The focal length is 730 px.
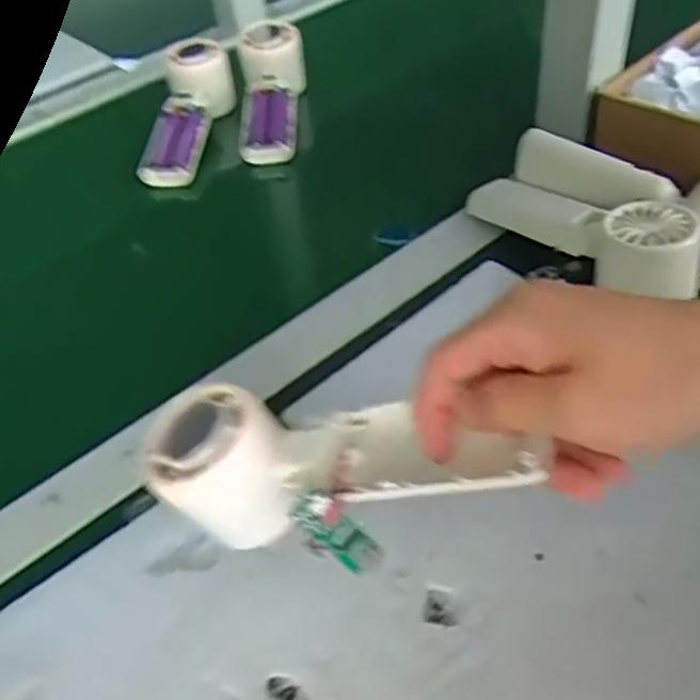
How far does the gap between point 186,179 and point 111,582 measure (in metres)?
0.357

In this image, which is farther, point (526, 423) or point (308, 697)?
point (308, 697)

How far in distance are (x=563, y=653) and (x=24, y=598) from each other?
24.2 cm

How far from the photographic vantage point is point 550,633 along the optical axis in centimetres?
30.7

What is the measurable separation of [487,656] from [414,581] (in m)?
0.045

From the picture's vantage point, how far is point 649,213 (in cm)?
42.3

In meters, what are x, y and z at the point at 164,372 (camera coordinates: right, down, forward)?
(-0.169, 0.021, 0.664)

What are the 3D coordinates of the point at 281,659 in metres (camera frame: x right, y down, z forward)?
(-0.029, 0.133, 0.310)

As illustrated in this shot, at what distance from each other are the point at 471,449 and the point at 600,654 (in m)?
0.104

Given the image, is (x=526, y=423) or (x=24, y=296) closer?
(x=526, y=423)

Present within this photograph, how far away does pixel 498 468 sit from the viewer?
0.278 meters

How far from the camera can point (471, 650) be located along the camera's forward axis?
305 mm

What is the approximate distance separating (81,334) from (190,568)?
376mm

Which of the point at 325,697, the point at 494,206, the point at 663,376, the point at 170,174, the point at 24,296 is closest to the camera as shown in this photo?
the point at 663,376

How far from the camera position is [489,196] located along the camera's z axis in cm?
50.7

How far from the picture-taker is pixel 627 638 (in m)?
0.299

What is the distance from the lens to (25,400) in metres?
0.664

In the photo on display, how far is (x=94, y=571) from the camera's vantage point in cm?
34.4

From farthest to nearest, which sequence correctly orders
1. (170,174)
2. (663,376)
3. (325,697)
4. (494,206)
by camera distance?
(170,174), (494,206), (325,697), (663,376)

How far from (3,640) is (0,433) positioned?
37.8 cm

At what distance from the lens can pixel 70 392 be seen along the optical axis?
0.666 meters

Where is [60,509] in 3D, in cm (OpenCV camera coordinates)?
(-14.8, 8.2, 37.1)

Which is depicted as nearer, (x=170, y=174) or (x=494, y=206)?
(x=494, y=206)
